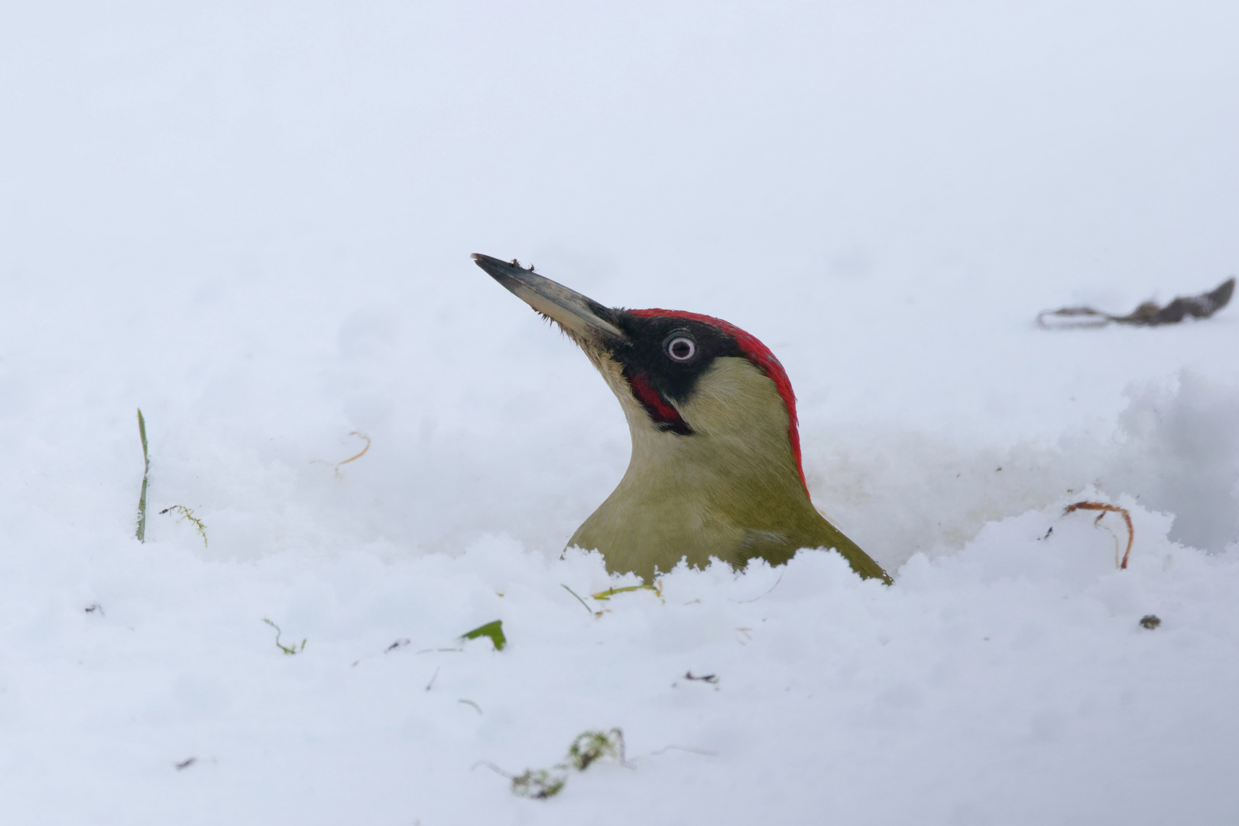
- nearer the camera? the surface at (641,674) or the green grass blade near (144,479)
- Pretty sure it's the surface at (641,674).
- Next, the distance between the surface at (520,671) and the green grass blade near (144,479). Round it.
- approx 19 cm
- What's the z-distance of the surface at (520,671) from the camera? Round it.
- It's 29 cm away.
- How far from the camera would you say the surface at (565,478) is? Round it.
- Depth: 48 cm.
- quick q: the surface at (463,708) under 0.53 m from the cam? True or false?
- true
